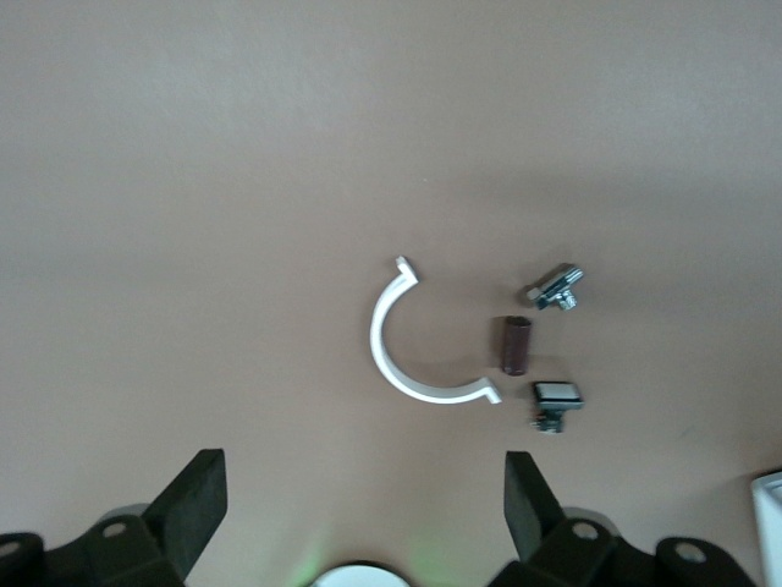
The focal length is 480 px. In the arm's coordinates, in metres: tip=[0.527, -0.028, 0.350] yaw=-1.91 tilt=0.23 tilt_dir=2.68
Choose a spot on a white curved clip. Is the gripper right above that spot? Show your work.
White curved clip: at (482, 388)
Spot straight below the gripper: (393, 252)
Gap right in the image ≈ 0.098 m
Gap up in the image ≈ -0.156 m
Image right, in the arm's axes = (cos(yaw), sin(yaw)) = (cos(-1.91), sin(-1.91)) = (-0.333, -0.943)
Image up, in the arm's axes = (-sin(yaw), cos(yaw)) = (0.943, -0.333)
Move = gap right · image right + gap up · image up = 0.098 · (-0.333, -0.943) + (-0.156) · (0.943, -0.333) = (-0.180, -0.040) m
Target = tip + move = (0.527, -0.028) + (-0.180, -0.040) = (0.347, -0.068) m
Length of the move = √((-0.180)² + (-0.040)²) = 0.184 m
Lined up (within 0.02 m)? 0.184 ≥ 0.02, so no
